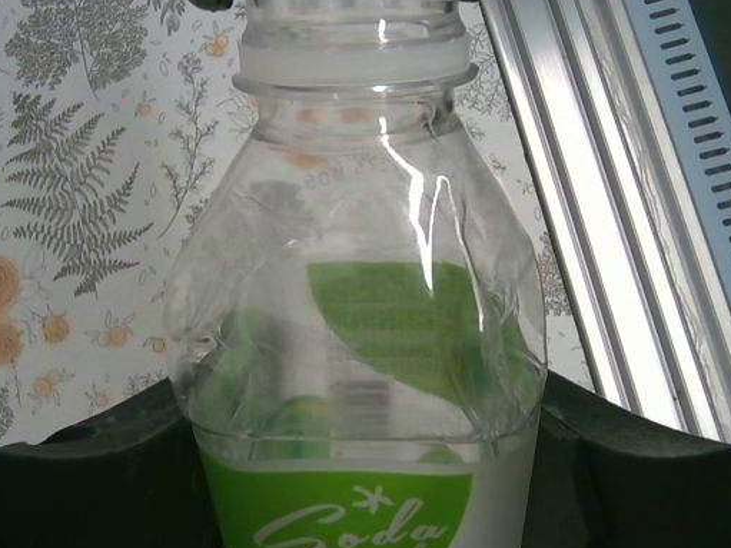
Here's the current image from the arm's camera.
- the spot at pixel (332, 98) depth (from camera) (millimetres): 69
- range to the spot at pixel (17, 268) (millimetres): 382
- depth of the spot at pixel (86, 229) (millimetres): 381
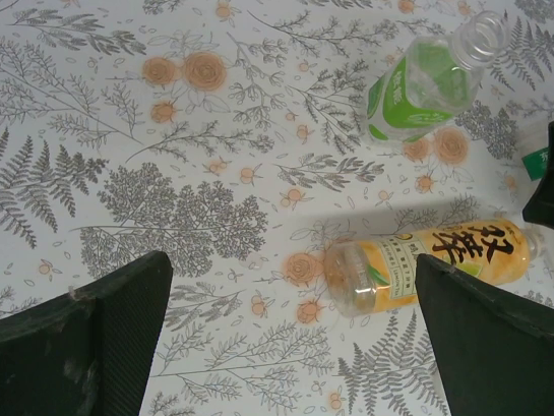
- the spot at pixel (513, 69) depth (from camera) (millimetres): 448
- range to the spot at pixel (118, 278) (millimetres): 112
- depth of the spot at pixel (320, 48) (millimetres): 402
